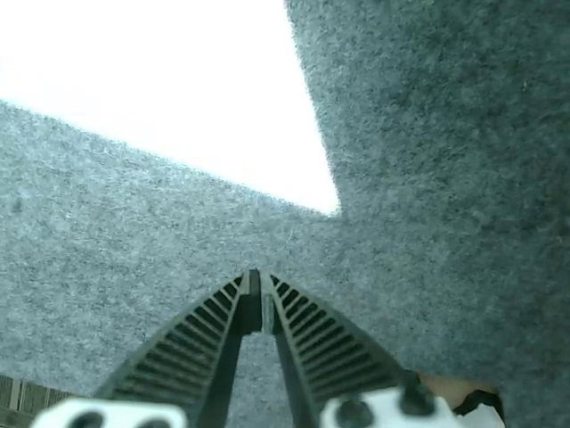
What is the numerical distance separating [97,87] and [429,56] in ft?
0.520

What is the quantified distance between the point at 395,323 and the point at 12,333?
233 millimetres

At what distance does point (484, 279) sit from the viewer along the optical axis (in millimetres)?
226

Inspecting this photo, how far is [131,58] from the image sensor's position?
19.1 centimetres

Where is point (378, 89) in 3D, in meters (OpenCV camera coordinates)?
(0.046, -0.060, 0.192)

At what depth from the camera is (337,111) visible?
0.196m

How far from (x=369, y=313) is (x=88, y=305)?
16.6 centimetres

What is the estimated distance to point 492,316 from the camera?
0.234m

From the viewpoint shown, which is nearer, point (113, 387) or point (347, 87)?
point (113, 387)

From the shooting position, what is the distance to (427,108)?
7.67 inches

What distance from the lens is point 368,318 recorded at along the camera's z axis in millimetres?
235

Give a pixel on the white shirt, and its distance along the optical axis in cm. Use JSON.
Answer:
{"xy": [179, 99], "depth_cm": 19.7}

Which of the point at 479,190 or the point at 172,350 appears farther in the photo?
the point at 479,190

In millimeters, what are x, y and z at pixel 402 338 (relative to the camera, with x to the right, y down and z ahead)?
(70, 72, 237)

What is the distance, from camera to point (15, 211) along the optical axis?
220 mm

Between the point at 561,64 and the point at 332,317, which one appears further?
the point at 561,64

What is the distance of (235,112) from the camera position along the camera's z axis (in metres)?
0.198

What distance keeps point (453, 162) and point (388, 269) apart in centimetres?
6.6
